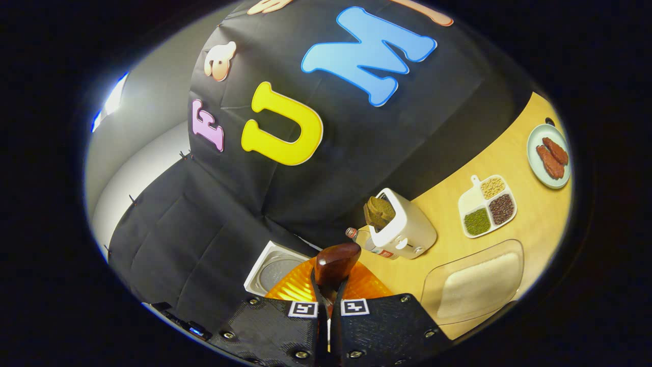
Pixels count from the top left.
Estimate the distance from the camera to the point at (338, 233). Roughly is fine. It's 82cm away.
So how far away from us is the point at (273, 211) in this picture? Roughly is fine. Depth: 84cm.
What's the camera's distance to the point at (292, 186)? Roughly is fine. Close to 71cm.
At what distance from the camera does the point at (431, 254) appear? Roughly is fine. Roughly 38cm from the viewpoint.
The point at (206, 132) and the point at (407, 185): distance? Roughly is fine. approx 99cm
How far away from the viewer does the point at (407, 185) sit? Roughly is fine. That's 56cm.
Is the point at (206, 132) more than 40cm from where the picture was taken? yes
